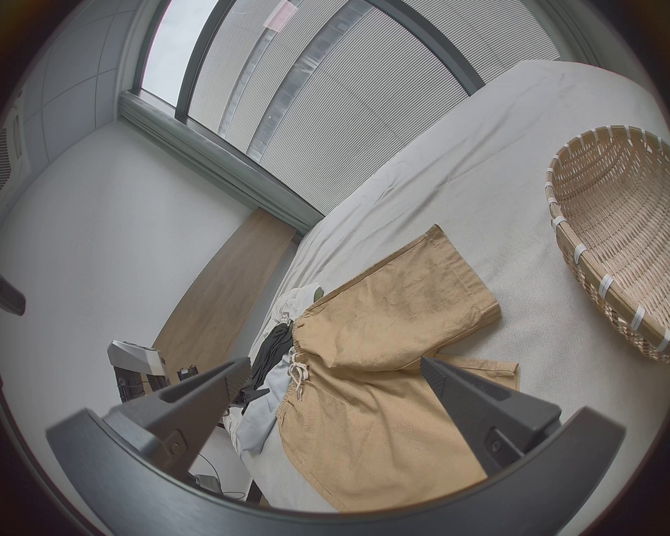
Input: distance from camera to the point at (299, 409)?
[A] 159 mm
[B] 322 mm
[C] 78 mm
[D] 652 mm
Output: [B] 322 mm
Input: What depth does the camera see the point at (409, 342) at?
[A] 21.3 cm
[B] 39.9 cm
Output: [A] 21.3 cm
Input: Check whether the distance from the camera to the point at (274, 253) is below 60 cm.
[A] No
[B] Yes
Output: [A] No
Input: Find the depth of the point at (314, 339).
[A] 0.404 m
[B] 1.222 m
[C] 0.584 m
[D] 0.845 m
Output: [A] 0.404 m
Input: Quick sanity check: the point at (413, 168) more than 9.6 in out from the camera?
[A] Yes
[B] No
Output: [A] Yes
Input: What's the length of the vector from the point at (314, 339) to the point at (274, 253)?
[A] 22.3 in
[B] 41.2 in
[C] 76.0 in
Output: [B] 41.2 in
